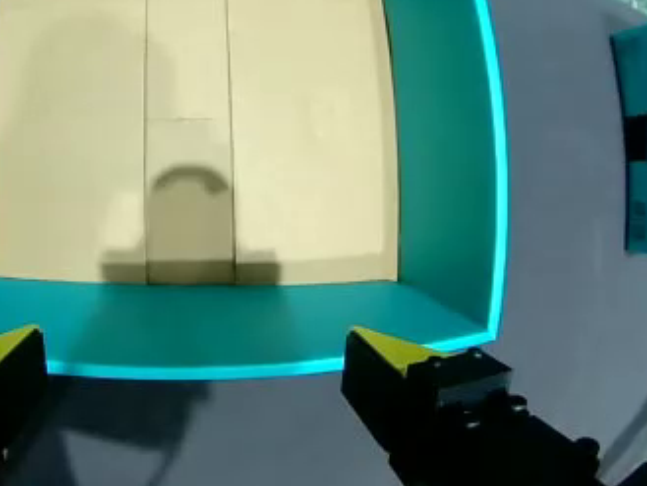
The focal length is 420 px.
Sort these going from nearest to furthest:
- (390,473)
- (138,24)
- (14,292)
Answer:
(14,292), (138,24), (390,473)

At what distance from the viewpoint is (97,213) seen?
11.32 inches

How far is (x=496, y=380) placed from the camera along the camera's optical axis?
0.083 metres

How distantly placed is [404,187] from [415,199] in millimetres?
20

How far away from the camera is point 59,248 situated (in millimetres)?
282

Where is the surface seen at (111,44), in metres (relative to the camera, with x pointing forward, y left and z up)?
(0.270, 0.162, 0.157)

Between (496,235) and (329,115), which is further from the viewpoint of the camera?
(329,115)

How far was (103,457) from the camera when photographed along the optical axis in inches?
12.88

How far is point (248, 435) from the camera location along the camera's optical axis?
36.3 centimetres

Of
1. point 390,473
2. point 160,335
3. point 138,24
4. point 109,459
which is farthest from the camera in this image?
point 390,473

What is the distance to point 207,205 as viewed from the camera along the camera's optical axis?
0.313 meters

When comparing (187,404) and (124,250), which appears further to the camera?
(187,404)

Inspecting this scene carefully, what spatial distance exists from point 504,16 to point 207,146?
1.164 feet

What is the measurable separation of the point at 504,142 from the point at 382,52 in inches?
6.33

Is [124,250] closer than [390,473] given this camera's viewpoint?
Yes

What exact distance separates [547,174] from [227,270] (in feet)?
1.187

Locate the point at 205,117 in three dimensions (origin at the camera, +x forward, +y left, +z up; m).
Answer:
(0.304, 0.090, 0.098)

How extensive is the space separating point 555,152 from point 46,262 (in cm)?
52.7

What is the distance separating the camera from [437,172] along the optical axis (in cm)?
29.8

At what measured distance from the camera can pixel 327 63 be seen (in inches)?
12.81

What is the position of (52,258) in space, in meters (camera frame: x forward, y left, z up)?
(0.281, 0.212, -0.019)

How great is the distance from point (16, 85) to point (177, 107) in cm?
14.1

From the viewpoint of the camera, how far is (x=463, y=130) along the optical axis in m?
0.260
